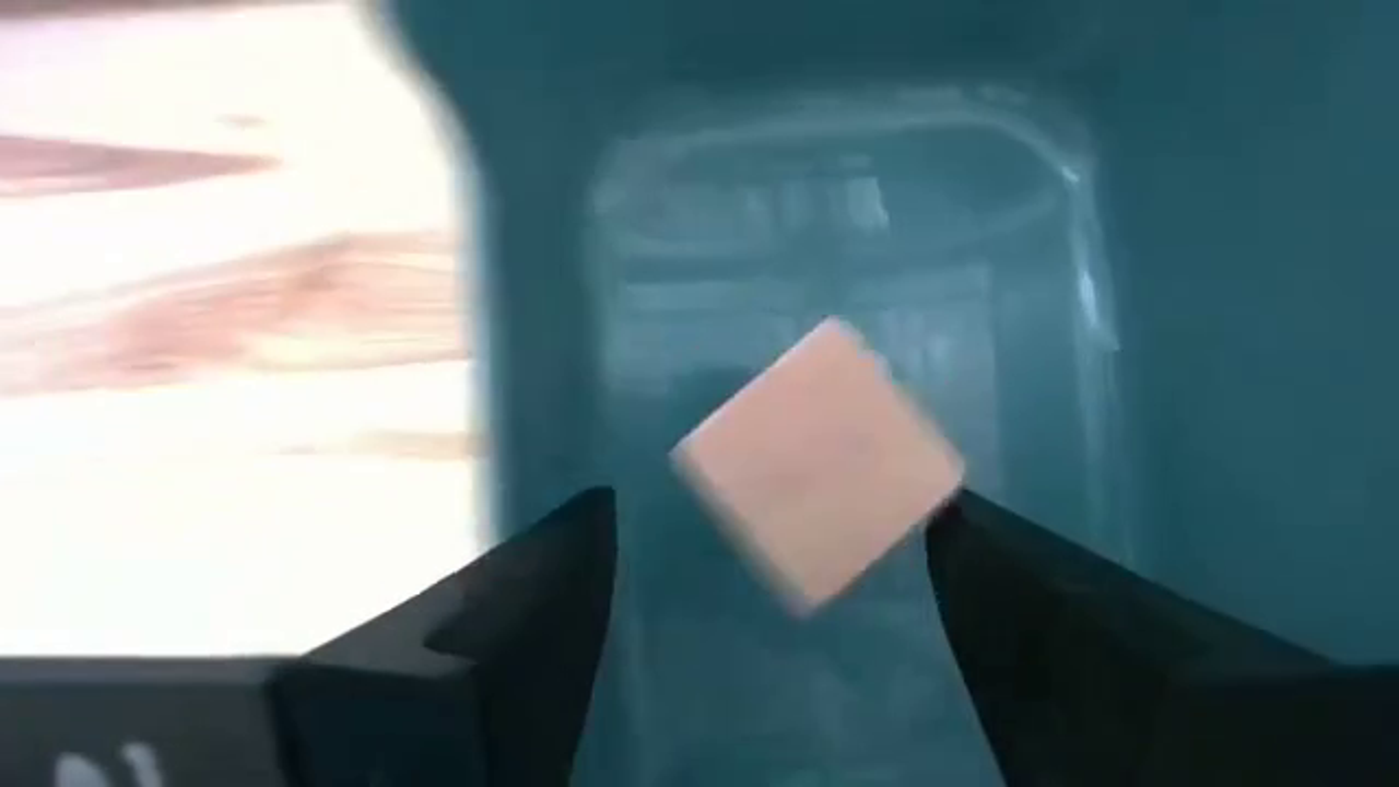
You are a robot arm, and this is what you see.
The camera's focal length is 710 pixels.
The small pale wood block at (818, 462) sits 3.8 in from the camera.
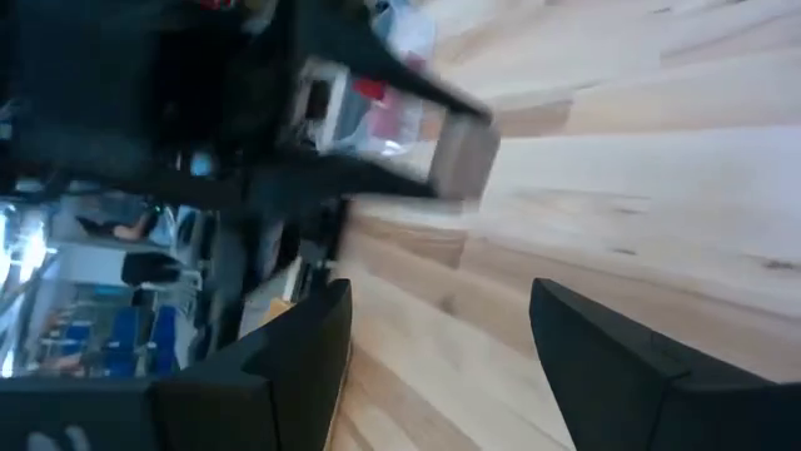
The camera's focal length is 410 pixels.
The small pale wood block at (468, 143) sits 6.4 in from the camera.
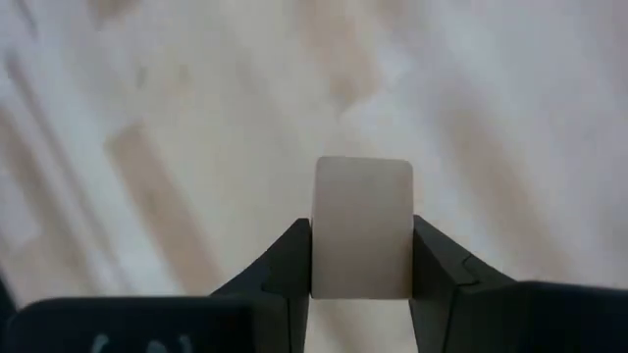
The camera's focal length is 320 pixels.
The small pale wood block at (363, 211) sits 3.6 in from the camera.
